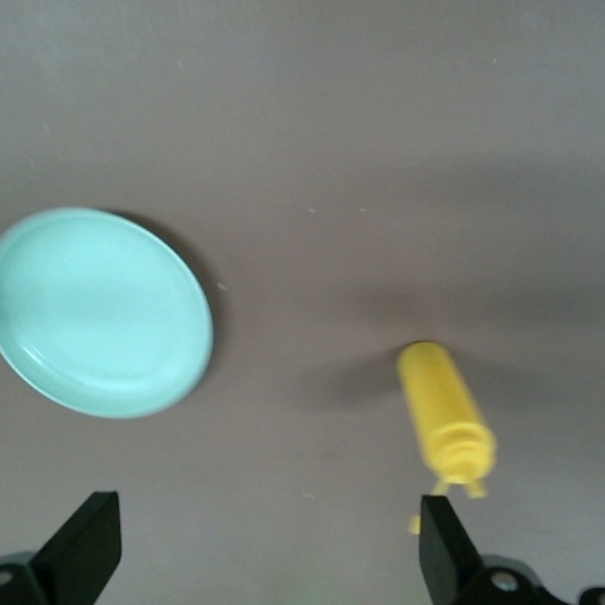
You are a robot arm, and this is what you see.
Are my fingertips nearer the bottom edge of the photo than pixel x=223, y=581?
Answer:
No.
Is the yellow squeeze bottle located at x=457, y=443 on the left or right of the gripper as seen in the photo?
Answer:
Looks like right.
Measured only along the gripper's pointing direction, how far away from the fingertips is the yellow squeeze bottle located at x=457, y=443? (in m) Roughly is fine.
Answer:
About 0.18 m.
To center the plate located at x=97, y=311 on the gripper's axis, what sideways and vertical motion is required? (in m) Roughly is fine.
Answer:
To line the gripper up with the plate located at x=97, y=311 in its own frame, it should move 0.18 m left and 0.03 m up.
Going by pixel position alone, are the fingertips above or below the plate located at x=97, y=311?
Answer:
In the image, the fingertips are below the plate located at x=97, y=311.
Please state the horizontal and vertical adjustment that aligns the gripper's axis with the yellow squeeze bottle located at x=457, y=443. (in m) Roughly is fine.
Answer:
It's 0.12 m right and 0.05 m down in the gripper's frame.
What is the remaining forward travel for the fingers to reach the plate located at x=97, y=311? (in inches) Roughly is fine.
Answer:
That'd be 12 in.
